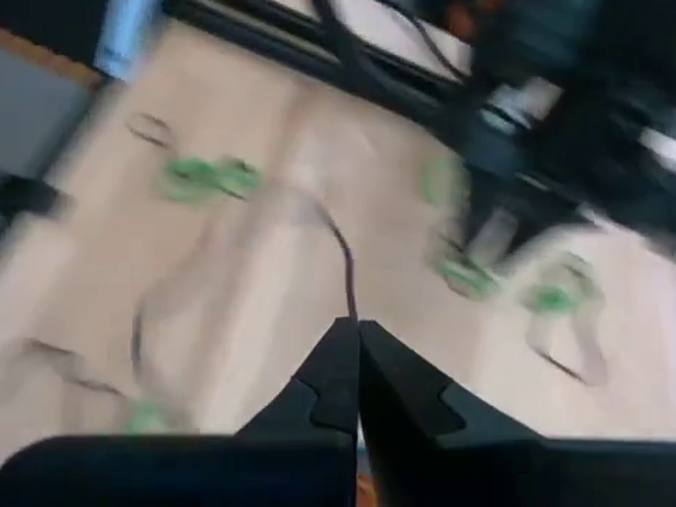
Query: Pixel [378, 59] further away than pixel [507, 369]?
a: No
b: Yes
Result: b
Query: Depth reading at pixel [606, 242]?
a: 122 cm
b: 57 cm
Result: b
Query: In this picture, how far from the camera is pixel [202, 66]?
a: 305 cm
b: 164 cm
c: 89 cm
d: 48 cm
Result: d
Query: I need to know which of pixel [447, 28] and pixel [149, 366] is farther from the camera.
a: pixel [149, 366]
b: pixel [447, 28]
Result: b
